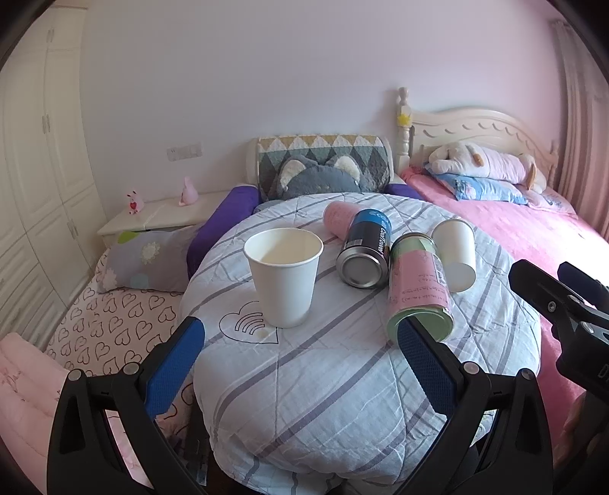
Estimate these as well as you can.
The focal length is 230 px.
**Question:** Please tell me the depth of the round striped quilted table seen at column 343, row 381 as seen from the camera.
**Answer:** About 7.3 inches

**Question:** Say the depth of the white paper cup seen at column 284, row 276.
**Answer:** About 7.8 inches

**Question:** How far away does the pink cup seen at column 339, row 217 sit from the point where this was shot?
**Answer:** About 14.5 inches

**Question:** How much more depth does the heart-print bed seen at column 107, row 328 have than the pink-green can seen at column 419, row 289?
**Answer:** About 20.9 inches

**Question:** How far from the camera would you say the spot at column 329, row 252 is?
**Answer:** About 14.2 inches

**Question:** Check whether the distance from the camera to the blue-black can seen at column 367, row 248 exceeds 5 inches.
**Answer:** Yes

